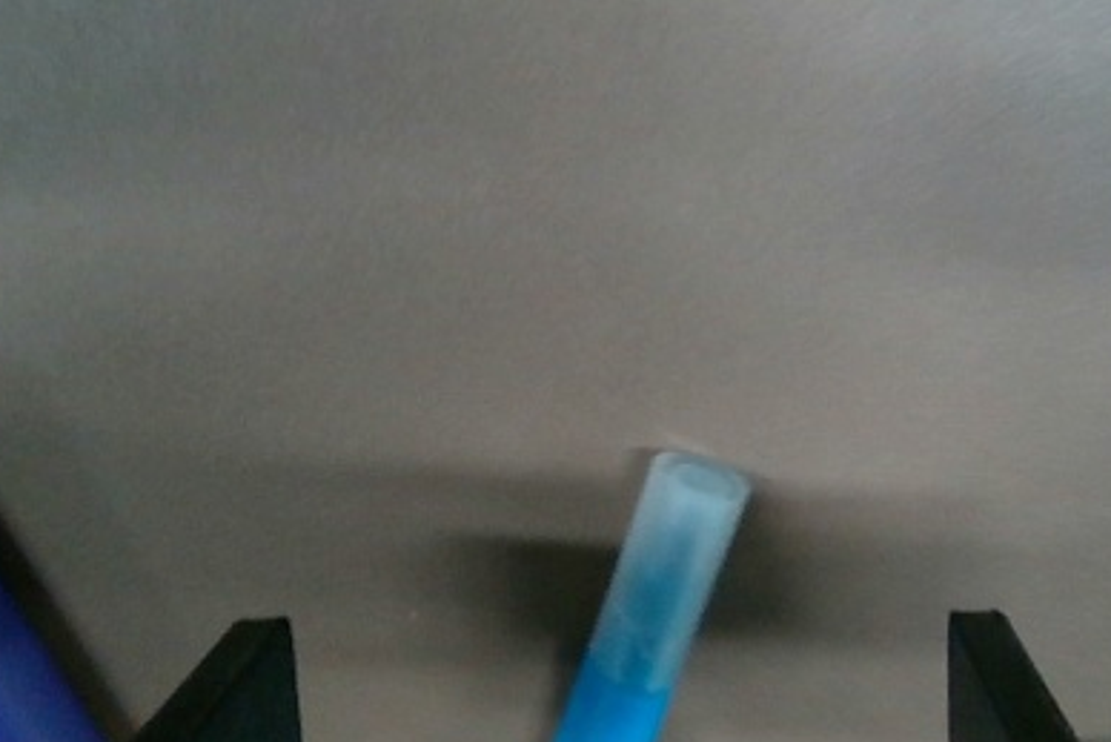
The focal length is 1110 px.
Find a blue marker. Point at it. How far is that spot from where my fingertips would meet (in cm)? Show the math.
Where the fingertips would meet: pixel (624, 634), depth ≈ 16.4 cm
Blue marker: pixel (622, 689), depth ≈ 17.1 cm
Ahead = object depth - fingertip depth = 17.1 - 16.4 = 0.7 cm
Right of the fingertips ≈ -0.1 cm
Down from the fingertips ≈ 1.1 cm
Straight-line distance = sqrt(ahead^2 + right^2 + down^2) = sqrt(0.7^2 + (-0.1)^2 + 1.1^2) = 1.3 cm
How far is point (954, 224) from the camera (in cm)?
16.7
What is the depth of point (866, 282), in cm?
16.9
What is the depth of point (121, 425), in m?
0.173
